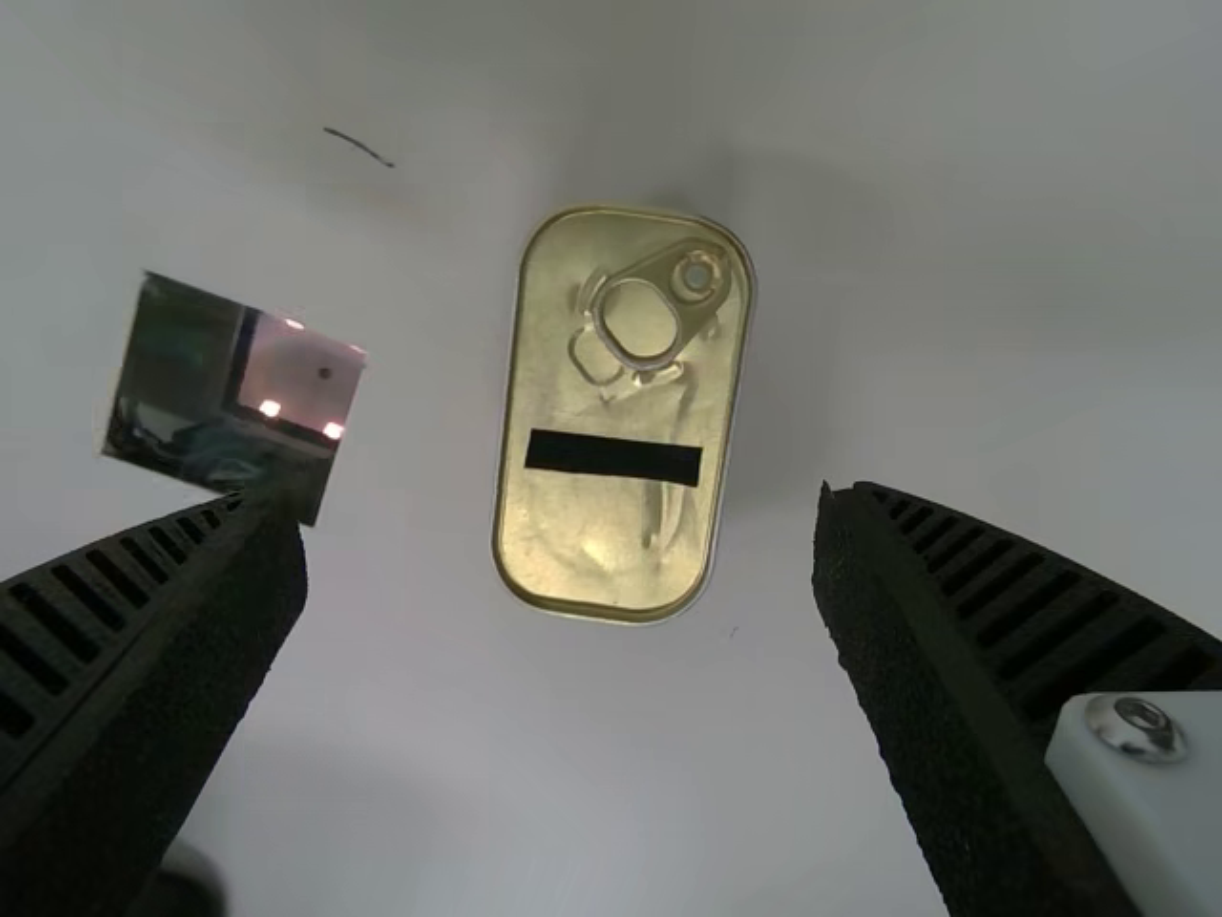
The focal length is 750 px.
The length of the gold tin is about ten centimetres.
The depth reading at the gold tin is eighteen centimetres.
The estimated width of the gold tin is five centimetres.
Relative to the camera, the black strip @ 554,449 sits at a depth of eighteen centimetres.
